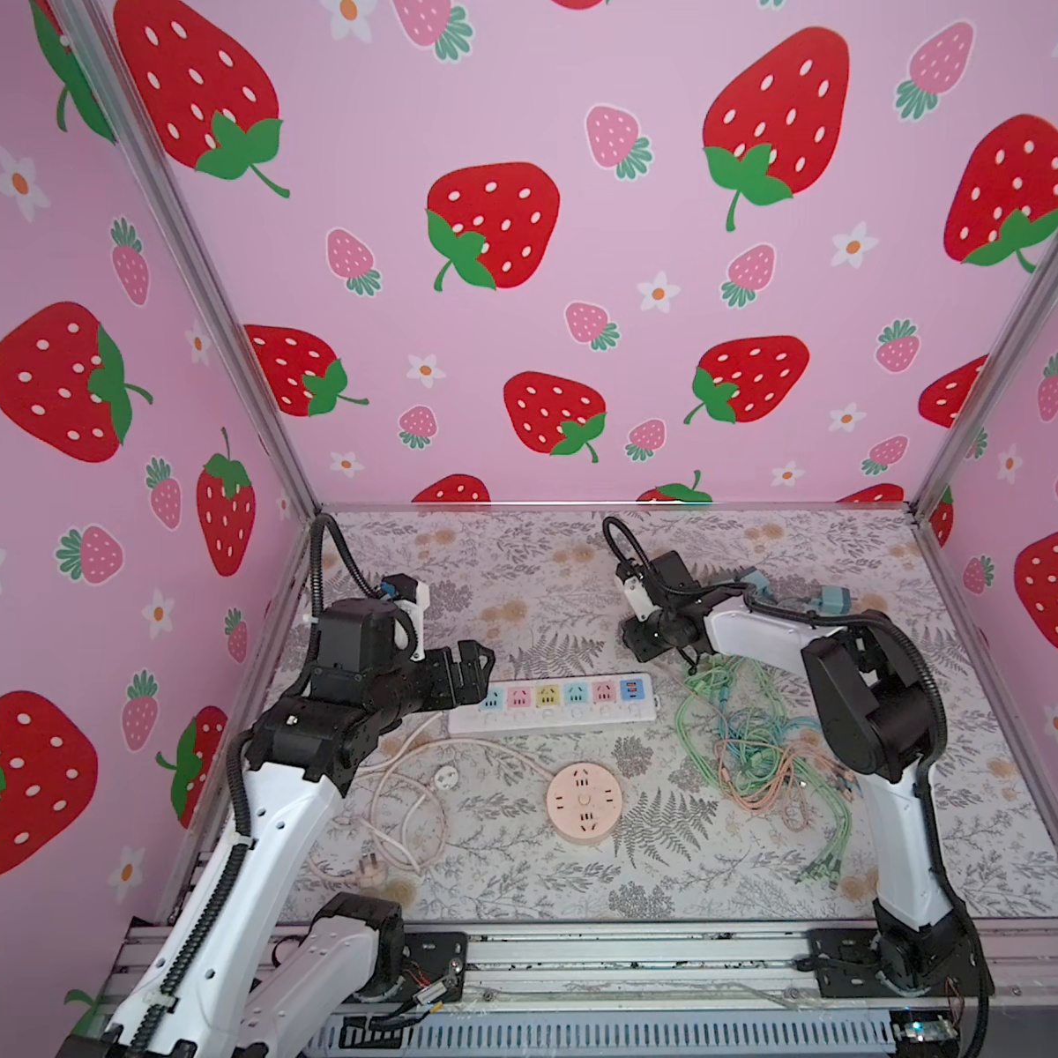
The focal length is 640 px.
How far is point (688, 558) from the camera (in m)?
1.166
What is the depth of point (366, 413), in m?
1.117
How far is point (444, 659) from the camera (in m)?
0.664
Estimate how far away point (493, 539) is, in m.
1.198
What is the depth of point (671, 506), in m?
1.282
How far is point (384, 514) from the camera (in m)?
1.238
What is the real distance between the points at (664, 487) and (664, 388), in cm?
21.6
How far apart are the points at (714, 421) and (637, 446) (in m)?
0.144
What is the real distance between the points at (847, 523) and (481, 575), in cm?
69.2
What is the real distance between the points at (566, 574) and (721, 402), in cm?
40.0
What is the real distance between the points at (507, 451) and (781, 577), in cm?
54.2
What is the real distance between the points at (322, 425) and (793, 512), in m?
0.883
